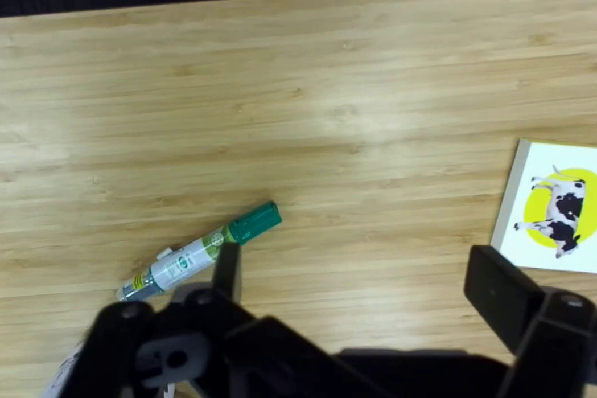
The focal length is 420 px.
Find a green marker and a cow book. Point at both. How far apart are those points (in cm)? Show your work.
Green marker: pixel (178, 263), depth ≈ 28.8 cm
Cow book: pixel (568, 228), depth ≈ 29.8 cm
Difference in the image plane ≈ 27.6 cm
Depth difference = 29.8 − 28.8 = 1.0 cm
Distance = √(difference in the image plane² + depth difference²) = √(27.6² + 1.0²) = 27.6 cm
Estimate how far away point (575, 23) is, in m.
0.268
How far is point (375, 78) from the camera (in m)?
0.276
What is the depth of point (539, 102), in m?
0.282
